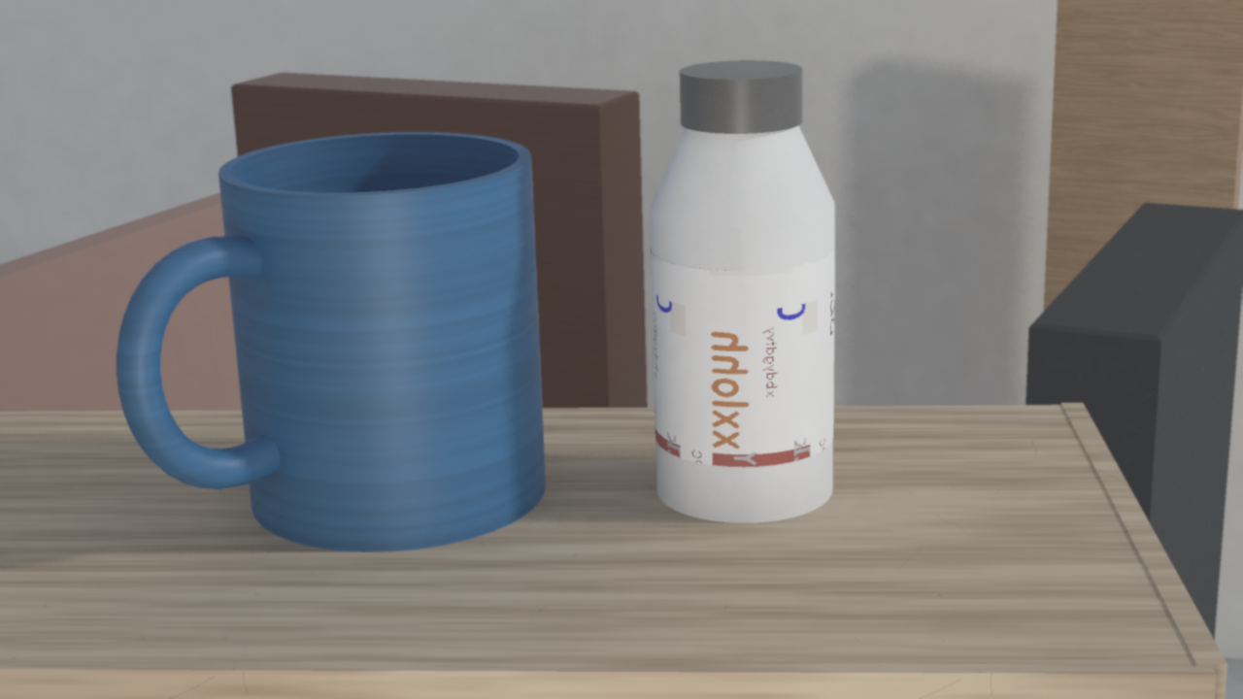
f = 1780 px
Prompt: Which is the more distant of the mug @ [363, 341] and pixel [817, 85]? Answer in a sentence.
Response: I'd go with pixel [817, 85].

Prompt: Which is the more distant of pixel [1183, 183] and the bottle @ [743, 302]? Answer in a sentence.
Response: I'd go with pixel [1183, 183].

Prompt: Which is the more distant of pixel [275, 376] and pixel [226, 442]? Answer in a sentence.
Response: I'd go with pixel [226, 442].

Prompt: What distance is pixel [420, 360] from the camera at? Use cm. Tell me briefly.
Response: Around 42.2cm.

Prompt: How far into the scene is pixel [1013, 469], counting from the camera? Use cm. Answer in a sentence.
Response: It's about 47.4cm away.

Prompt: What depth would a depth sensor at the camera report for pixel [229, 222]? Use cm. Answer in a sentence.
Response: That's 43.0cm.

